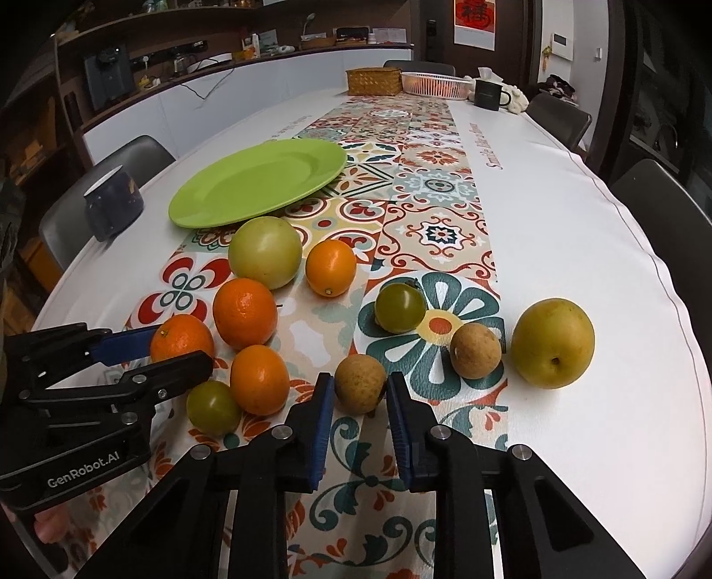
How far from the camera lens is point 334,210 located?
0.782 ft

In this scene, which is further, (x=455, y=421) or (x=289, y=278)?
(x=289, y=278)

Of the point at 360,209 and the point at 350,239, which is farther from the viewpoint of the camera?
the point at 360,209

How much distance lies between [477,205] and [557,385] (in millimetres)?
192

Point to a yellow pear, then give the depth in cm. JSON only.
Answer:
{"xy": [552, 343], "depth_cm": 10.5}

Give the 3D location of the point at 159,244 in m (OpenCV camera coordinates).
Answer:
(-0.222, -0.069, 0.238)

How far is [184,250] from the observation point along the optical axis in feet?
0.733

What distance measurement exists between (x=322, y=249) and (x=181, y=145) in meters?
1.219

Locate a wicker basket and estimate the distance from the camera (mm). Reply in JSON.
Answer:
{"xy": [374, 81], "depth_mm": 645}

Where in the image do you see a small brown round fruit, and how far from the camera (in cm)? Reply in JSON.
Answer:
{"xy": [359, 390], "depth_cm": 11.4}

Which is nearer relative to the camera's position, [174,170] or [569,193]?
[569,193]

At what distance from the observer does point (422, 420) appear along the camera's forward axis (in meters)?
0.082

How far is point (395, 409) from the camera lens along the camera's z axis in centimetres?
8.9

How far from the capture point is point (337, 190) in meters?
0.262

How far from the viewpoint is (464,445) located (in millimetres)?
67

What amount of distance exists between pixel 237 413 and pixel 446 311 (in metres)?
0.133

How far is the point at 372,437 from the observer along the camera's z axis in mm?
122

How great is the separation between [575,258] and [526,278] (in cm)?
7.8

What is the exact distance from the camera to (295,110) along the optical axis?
59.1 cm

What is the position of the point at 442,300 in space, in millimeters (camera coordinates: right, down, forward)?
(53, -4, 170)
